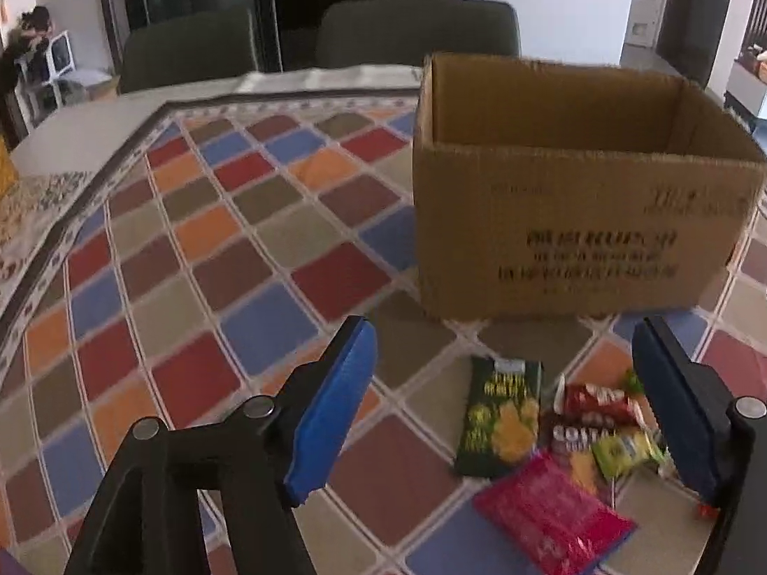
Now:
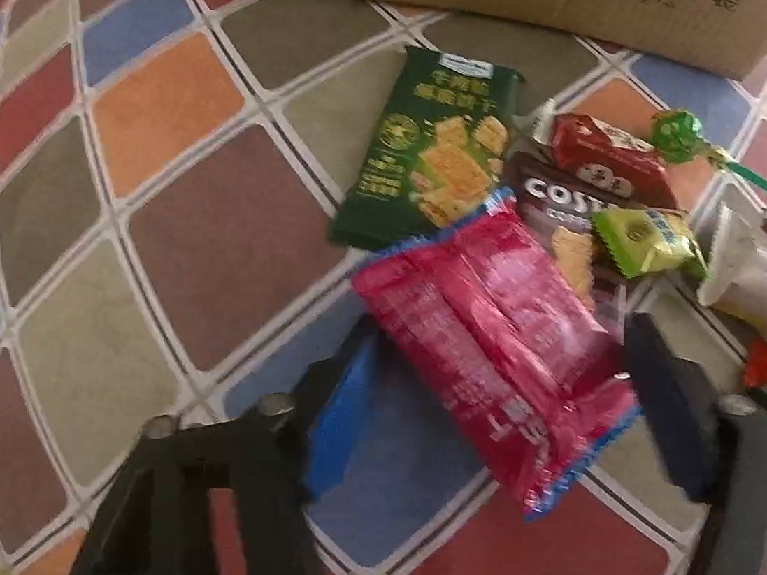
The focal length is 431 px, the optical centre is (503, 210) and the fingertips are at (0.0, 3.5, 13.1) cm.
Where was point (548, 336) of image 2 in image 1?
[565, 511]
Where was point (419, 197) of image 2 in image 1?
[497, 450]
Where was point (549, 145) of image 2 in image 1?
[562, 409]
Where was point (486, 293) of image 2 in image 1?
[530, 495]
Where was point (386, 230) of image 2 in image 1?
[482, 469]
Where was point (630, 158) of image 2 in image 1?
[609, 408]
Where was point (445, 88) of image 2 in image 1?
[500, 384]
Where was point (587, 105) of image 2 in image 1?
[585, 369]
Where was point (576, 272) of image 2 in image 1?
[585, 473]
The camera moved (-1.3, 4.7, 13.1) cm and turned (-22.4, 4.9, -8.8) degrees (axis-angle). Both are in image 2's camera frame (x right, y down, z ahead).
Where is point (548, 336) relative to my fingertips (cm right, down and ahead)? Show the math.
In image 1: (565, 511)
Lens distortion: too large to triangulate
Depth by eye ≈ 10.8 cm
Right of the camera ≈ 1.2 cm
Down from the camera ≈ 3.3 cm
From the fingertips = (right, down, depth) - fingertips = (1.2, 3.3, 10.8) - (0.0, 3.5, 13.1) = (1.2, -0.2, -2.3) cm
Between the fingers? yes
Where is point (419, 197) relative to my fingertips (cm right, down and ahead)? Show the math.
In image 1: (497, 450)
Lens distortion: too large to triangulate
Depth by eye ≈ 13.5 cm
Right of the camera = (x - centre x) × depth / focal length = (419 - 503) × 13.5 / 431 = -2.6 cm
Down from the camera = (y - centre y) × depth / focal length = (197 - 210) × 13.5 / 431 = -0.4 cm
From the fingertips = (right, down, depth) - fingertips = (-2.6, -0.4, 13.5) - (0.0, 3.5, 13.1) = (-2.6, -3.9, 0.4) cm
Between the fingers? no
